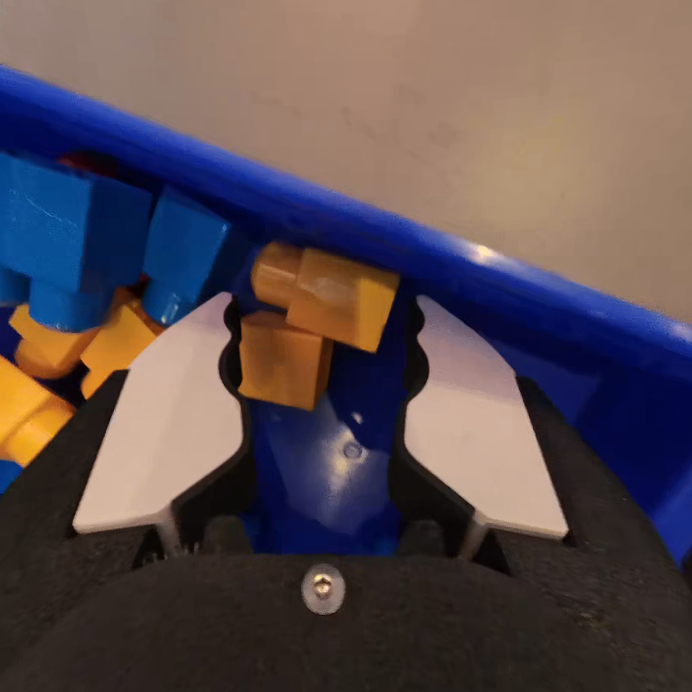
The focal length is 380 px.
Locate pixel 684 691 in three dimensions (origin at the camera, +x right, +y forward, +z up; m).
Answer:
(0.039, 0.050, -0.040)

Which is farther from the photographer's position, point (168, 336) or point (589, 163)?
point (589, 163)

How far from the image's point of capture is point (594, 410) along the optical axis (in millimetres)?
172

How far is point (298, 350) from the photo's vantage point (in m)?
0.152

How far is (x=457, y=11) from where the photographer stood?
5.54 inches

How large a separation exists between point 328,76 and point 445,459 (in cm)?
15.8

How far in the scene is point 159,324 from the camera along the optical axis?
16.3 centimetres

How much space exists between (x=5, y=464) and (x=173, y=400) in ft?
0.593

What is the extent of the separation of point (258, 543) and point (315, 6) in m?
0.256

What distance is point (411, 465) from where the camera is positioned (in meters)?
0.072

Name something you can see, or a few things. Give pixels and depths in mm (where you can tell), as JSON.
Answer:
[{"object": "blue plastic bin", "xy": [488, 284]}, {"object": "small orange plastic block", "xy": [281, 362], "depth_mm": 154}]

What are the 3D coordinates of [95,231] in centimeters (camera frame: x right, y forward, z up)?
(-8.6, 12.2, 3.9)

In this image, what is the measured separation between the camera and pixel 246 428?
3.03 inches

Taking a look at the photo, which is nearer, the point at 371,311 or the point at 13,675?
the point at 13,675

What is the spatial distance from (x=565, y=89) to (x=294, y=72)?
0.108 metres

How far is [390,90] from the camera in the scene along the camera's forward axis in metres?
0.151

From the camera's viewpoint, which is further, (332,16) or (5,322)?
(5,322)

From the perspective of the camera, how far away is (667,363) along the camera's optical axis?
101 millimetres
